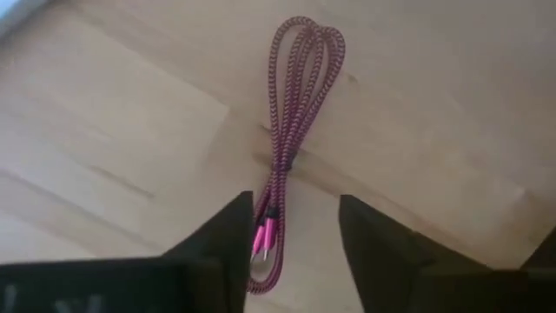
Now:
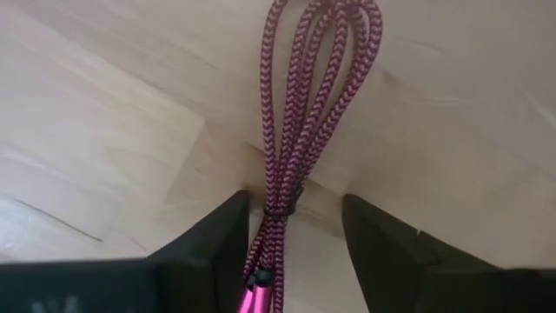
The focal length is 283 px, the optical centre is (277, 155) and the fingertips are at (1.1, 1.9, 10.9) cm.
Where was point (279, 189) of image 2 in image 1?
[281, 152]
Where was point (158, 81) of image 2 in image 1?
[192, 79]
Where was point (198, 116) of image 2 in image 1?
[224, 105]
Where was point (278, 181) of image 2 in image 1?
[280, 147]
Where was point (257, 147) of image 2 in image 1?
[265, 127]
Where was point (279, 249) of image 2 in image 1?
[281, 193]
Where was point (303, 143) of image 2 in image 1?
[297, 121]
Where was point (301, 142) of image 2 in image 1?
[295, 121]
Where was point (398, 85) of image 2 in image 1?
[357, 83]
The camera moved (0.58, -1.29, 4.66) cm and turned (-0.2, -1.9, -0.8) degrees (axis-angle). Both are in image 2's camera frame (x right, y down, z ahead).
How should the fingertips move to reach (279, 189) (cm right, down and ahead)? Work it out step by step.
Match in image 1: (281, 152)
Lens distortion: small
With the camera's turn undone = (281, 152) rotated by (0.2, 1.9, 0.8) degrees = (290, 151)
Disparity in y = 151 − 189 = -38 px
Pixels from centre = 151 − 155 = -4 px
Depth = (focal length × move down − pixels from centre × move ahead) ÷ disparity = (283 × (-1.29) − (-4) × 4.66) ÷ (-38) = (-365.07 − (-18.64)) ÷ (-38) = -346.43 ÷ (-38) = 9.1 cm
Right of the camera = (x − centre x) × depth ÷ focal length = (279 − 277) × 9.1 ÷ 283 = 0.1 cm
Down from the camera = (y − centre y) × depth ÷ focal length = (189 − 155) × 9.1 ÷ 283 = 1.1 cm
Offset = (right, down, depth) − fingertips = (0.1, 1.1, 9.1) − (1.1, 1.9, 10.9) = (-1.0, -0.8, -1.8) cm
Would the fingertips close on that exact spot? maybe
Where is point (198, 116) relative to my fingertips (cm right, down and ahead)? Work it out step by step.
Match in image 1: (224, 105)
Lens distortion: small
With the camera's turn undone = (224, 105) rotated by (0.2, 1.9, 0.8) degrees = (234, 104)
Disparity in x = 234 − 198 = 36 px
Pixels from centre = 234 − 277 = -43 px
Depth = (focal length × move right − pixels from centre × move ahead) ÷ disparity = (283 × 0.58 − (-43) × 4.66) ÷ 36 = (164.14 − (-200.38)) ÷ 36 = 364.52 ÷ 36 = 10.1 cm
Right of the camera = (x − centre x) × depth ÷ focal length = (198 − 277) × 10.1 ÷ 283 = -2.8 cm
Down from the camera = (y − centre y) × depth ÷ focal length = (116 − 155) × 10.1 ÷ 283 = -1.4 cm
Offset = (right, down, depth) − fingertips = (-2.8, -1.4, 10.1) − (1.1, 1.9, 10.9) = (-3.9, -3.3, -0.8) cm
Would the fingertips close on that exact spot? no
